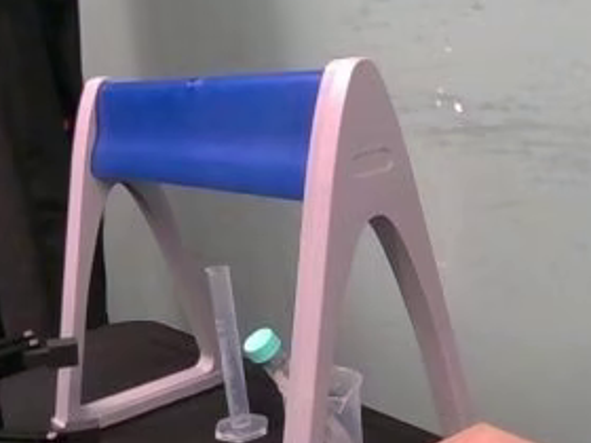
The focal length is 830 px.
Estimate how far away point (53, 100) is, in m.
1.02
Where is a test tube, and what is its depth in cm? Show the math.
Pixel: (241, 427)
Opposite edges: (233, 297), (242, 442)
Size in the image = √((242 − 233)² + (442 − 297)²) = 145 px
Actual size ≈ 11.5 cm
Distance from the camera = focal length × actual size ÷ size in the image = 830 × 11.5 ÷ 145 = 65.8 cm
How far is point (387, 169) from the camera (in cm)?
43.5
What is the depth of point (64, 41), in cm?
120.8
